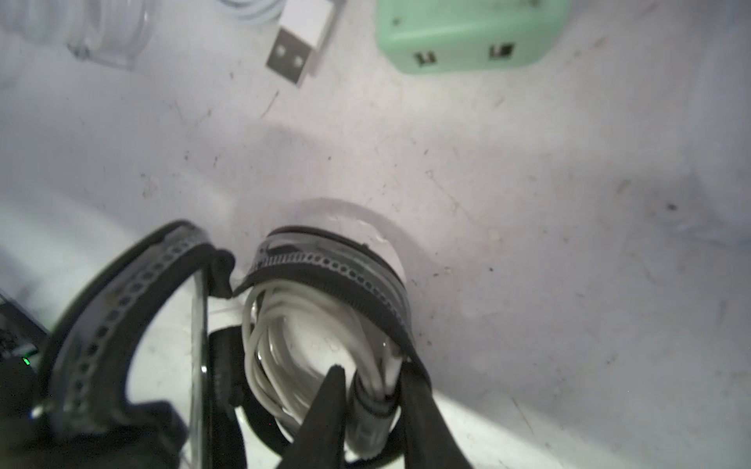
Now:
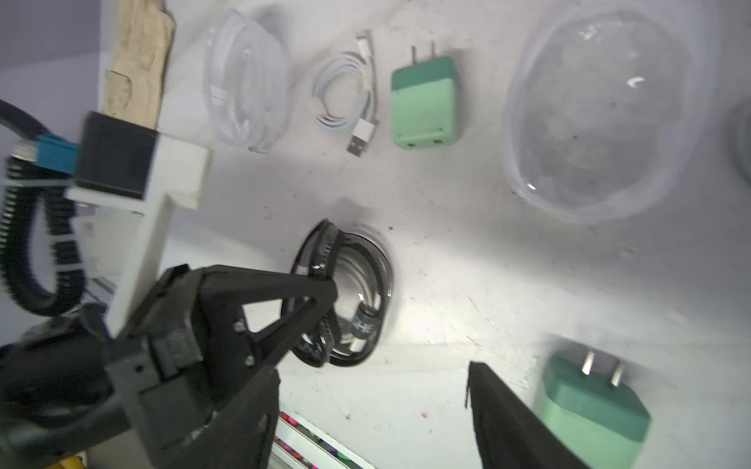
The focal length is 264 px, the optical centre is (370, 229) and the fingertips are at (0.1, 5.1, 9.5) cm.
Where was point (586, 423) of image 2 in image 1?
out of view
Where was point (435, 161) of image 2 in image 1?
[481, 108]
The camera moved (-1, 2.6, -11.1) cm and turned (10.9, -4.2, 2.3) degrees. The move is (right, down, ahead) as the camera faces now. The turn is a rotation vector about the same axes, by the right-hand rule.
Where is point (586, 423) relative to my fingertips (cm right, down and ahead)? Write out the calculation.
Match in image 1: out of view, so can't triangulate
Depth by eye: about 13.8 cm
Right of the camera: about 11.3 cm
Down from the camera: about 9.5 cm
From the fingertips = (right, down, depth) - fingertips = (11.3, 9.5, 13.8) - (0.1, 5.1, 9.5) = (11.2, 4.4, 4.3) cm
Would the fingertips close on that exact spot? no
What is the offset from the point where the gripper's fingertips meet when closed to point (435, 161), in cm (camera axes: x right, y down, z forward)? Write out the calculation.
Match in image 1: (481, 108)
Lens distortion: small
With the camera's turn undone = (481, 108) rotated by (-10.9, 4.2, -2.3) degrees = (492, 157)
Shift in x = 492 - 435 = 57 px
Pixels from centre = 492 - 370 = 122 px
Depth = (focal length * move right - pixels from centre * move ahead) / shift = (264 * (-1) - 122 * (-11.1)) / 57 = (-264 - (-1354.2)) / 57 = 1090.2 / 57 = 19.1 cm
Right of the camera: about 4.7 cm
Down from the camera: about -4.6 cm
From the fingertips = (right, down, depth) - fingertips = (4.7, -4.6, 19.1) - (0.1, 5.1, 9.5) = (4.6, -9.7, 9.6) cm
Would the fingertips close on that exact spot? no
